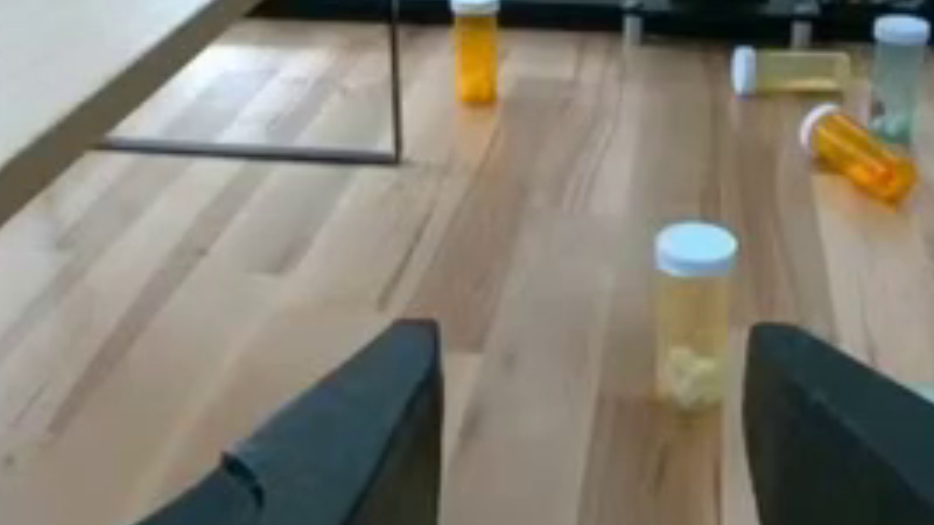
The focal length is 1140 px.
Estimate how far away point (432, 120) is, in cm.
61.4
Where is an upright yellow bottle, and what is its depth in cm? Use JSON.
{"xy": [697, 316], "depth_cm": 37.8}
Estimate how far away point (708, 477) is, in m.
0.36
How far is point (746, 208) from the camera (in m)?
0.52
